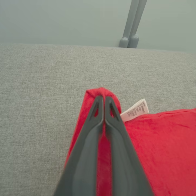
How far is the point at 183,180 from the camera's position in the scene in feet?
0.400

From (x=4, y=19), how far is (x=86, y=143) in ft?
1.844

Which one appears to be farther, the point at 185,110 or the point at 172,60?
the point at 172,60

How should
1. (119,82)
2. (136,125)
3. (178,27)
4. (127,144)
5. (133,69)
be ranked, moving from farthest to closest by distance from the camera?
(178,27) → (133,69) → (119,82) → (136,125) → (127,144)

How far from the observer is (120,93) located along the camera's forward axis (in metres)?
0.184

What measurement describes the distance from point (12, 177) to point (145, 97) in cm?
17.2

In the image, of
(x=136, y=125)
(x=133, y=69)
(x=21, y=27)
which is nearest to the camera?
(x=136, y=125)

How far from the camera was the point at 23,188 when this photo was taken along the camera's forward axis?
10.9cm

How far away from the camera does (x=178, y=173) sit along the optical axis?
12.6cm

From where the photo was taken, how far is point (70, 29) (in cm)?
49.9

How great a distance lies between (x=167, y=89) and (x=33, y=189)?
0.670 ft

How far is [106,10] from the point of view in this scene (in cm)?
46.7

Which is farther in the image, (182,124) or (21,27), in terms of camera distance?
(21,27)

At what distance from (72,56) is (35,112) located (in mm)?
122

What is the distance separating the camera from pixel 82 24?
490 millimetres

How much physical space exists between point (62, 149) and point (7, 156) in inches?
1.99

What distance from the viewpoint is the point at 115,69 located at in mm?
219

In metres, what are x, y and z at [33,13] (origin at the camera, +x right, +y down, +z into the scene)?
(-0.219, -0.288, 0.437)

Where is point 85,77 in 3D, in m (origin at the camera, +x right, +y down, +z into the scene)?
(-0.019, -0.031, 0.198)

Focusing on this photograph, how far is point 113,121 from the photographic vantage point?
0.257ft

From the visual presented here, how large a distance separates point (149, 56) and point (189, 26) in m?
0.490

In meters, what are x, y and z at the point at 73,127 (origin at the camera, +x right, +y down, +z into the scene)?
(-0.027, 0.032, 0.146)

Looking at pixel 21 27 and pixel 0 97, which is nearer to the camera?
pixel 0 97
